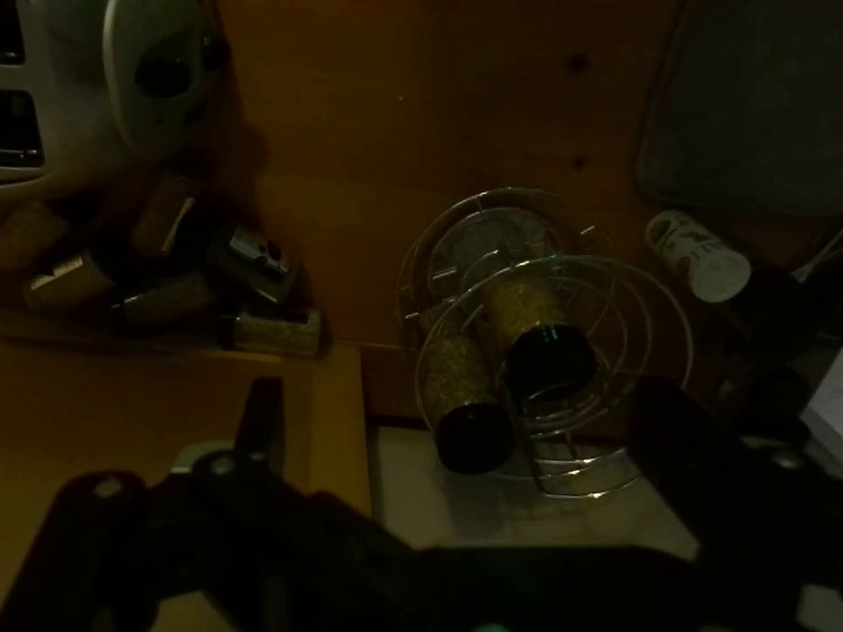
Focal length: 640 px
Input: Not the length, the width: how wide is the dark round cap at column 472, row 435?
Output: 1.7 inches.
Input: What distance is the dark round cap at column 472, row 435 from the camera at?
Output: 14.5 inches.
